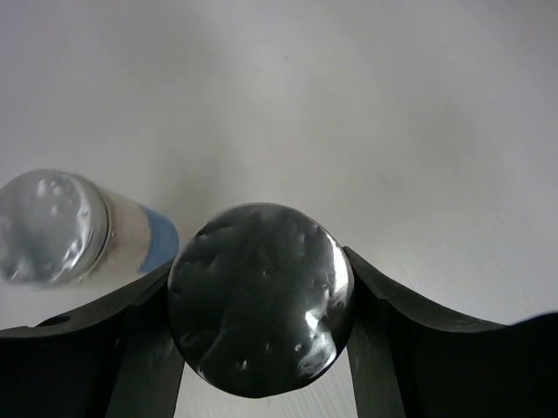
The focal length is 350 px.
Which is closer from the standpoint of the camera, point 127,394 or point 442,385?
point 442,385

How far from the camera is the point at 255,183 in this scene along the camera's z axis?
0.314m

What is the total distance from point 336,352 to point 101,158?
0.312 m

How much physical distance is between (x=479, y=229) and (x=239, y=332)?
0.268 metres

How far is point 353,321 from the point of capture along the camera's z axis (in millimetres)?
106

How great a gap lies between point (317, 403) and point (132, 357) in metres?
0.234

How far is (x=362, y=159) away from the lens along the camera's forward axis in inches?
12.29

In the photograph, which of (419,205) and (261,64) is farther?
(261,64)

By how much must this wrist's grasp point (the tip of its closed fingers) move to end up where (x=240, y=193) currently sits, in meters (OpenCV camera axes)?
(-0.031, -0.035, 0.164)

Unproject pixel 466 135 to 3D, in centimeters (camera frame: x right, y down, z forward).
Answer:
(16.9, -6.9, 31.0)

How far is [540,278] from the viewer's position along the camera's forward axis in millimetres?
281

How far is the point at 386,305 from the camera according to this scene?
0.084 metres

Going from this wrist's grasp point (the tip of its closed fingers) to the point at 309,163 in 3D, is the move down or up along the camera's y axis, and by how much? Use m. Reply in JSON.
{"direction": "up", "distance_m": 0.063}

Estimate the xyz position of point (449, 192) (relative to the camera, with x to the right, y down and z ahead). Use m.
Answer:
(0.148, -0.017, 0.301)

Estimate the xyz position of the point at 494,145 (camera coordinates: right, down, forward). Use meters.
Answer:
(0.192, -0.059, 0.306)

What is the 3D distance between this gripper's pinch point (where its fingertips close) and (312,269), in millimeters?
50

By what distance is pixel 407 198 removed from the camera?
0.991 ft

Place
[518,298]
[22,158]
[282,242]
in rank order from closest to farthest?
[282,242], [518,298], [22,158]

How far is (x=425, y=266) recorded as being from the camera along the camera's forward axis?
0.948 feet

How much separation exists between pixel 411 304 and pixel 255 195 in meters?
0.237

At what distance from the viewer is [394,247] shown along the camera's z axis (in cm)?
29.4

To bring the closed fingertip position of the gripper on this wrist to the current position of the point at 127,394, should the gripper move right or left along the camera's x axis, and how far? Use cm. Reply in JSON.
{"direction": "left", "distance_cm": 3.0}

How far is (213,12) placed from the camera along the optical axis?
35.6cm

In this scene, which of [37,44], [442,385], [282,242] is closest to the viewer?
[442,385]

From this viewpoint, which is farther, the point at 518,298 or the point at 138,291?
the point at 518,298

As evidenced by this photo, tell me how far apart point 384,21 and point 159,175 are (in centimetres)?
26.9

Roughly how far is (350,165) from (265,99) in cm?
10.3
